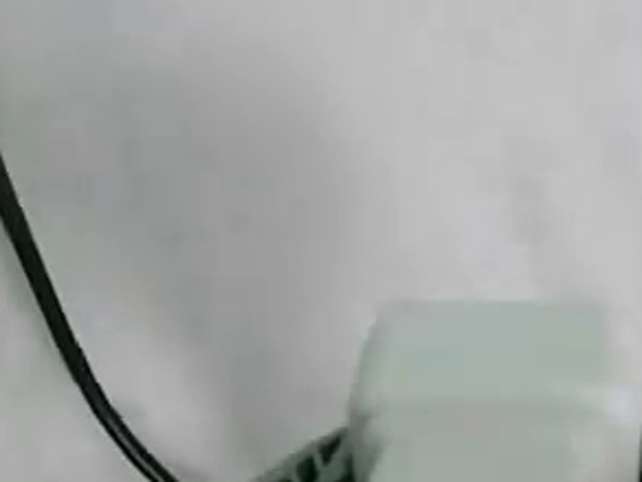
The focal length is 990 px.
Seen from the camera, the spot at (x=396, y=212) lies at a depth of 17.9 centimetres.
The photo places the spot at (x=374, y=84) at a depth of 17.4 centimetres.
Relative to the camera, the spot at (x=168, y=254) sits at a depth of 18.8 centimetres.
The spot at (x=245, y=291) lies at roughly 18.7 centimetres from the camera.
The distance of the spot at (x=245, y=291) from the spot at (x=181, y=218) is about 1.7 centimetres.
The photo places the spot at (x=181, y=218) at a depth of 18.6 centimetres.
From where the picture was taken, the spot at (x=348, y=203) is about 18.0 centimetres away.
